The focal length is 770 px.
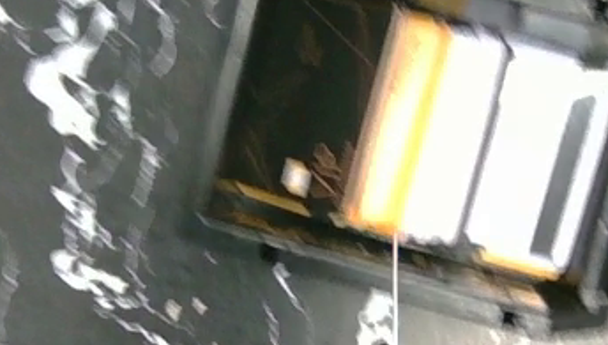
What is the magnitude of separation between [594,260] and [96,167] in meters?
0.222

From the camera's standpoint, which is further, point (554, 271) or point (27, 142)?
point (27, 142)

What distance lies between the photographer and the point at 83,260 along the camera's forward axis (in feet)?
1.173

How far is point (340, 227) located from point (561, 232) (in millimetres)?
96

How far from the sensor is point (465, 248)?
32.1 cm

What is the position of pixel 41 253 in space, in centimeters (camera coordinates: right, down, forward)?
(-11.6, 3.8, 35.9)

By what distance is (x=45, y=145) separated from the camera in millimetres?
357

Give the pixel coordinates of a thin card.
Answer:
[395, 291]

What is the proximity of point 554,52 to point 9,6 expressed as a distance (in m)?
0.232

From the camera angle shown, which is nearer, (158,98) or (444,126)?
(444,126)

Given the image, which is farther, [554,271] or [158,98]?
[158,98]

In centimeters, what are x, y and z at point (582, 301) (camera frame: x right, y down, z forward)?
(11.5, 5.3, 30.0)

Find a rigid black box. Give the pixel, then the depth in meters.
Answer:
[271,69], 0.320 meters

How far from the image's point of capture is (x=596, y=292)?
0.302m

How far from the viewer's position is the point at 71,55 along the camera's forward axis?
355 mm

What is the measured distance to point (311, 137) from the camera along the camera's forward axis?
1.063ft

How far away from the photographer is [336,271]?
273 millimetres

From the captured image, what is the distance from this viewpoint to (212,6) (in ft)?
1.146

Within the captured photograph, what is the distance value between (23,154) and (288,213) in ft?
0.411
